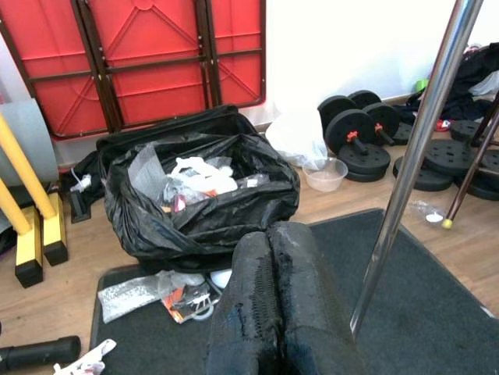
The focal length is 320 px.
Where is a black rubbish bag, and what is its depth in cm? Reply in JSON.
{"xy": [192, 240], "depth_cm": 72.1}
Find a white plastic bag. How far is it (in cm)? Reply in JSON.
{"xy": [295, 133], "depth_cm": 129.9}
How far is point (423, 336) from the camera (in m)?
0.735
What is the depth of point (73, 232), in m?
1.065
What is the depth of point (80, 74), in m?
1.068
